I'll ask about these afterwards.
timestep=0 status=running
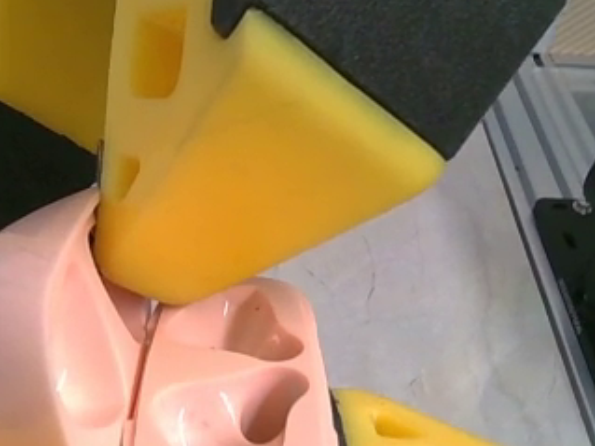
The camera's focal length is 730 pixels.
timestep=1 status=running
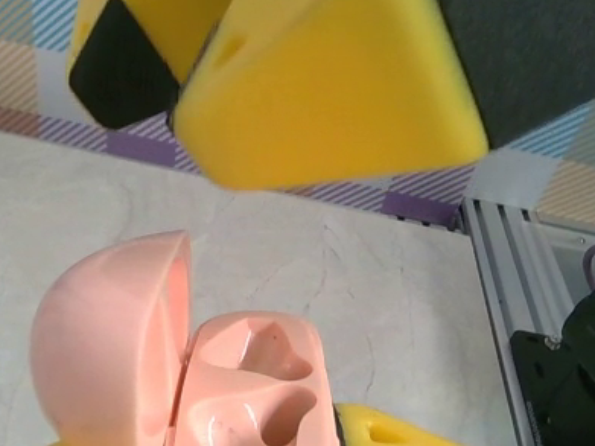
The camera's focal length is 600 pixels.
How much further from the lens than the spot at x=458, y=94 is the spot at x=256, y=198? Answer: About 0.571 m
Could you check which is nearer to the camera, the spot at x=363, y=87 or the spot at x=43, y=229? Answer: The spot at x=363, y=87
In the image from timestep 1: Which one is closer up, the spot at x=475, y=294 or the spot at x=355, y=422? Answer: The spot at x=355, y=422
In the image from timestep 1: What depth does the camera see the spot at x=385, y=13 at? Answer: About 0.069 m
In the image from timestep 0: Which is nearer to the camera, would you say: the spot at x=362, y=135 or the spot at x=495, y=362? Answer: The spot at x=362, y=135
